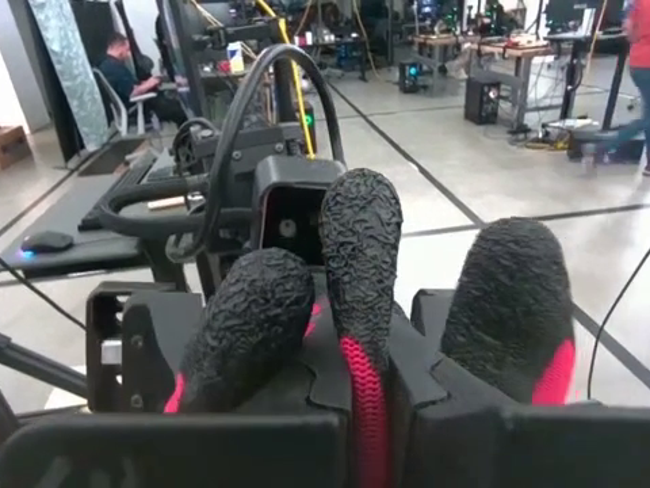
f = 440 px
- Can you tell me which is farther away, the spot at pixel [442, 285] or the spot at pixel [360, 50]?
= spot at pixel [360, 50]
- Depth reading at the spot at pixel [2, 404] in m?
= 0.56
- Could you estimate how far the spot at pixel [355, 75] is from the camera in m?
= 7.24
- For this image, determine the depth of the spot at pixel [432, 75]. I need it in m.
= 6.57
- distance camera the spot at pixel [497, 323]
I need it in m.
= 0.09
